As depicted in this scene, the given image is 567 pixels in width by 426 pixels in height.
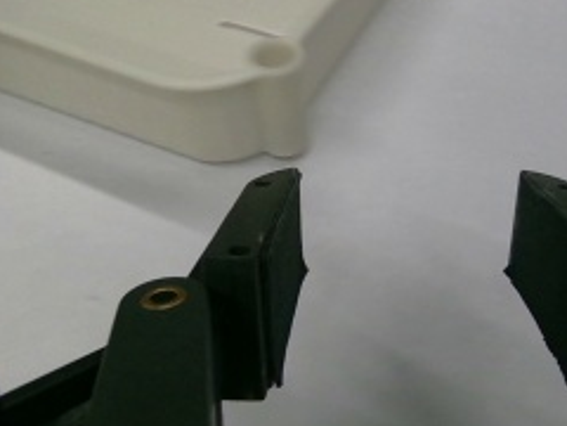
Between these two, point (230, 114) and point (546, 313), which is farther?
point (230, 114)

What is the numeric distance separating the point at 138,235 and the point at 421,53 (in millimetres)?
126

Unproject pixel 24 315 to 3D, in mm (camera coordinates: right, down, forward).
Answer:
(-68, 27, 151)

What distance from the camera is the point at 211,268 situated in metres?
0.074

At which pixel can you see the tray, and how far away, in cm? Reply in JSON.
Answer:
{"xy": [253, 110], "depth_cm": 15.3}

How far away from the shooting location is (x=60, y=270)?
15.8cm

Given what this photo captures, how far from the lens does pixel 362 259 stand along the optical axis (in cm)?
14.8

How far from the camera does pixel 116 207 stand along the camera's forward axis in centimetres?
16.9

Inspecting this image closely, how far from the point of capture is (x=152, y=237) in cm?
16.1

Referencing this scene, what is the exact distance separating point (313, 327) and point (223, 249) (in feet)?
0.227

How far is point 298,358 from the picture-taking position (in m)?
0.133

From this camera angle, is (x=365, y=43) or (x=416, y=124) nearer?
(x=416, y=124)

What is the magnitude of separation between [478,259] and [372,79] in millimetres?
84

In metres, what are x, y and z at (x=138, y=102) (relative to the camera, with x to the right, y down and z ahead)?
(-0.042, -0.033, 0.160)

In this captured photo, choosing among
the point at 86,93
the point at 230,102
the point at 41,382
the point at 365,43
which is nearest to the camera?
the point at 41,382

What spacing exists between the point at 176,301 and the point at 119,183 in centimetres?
11.3

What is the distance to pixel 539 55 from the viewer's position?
0.626 feet

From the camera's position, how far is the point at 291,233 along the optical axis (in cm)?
9.2
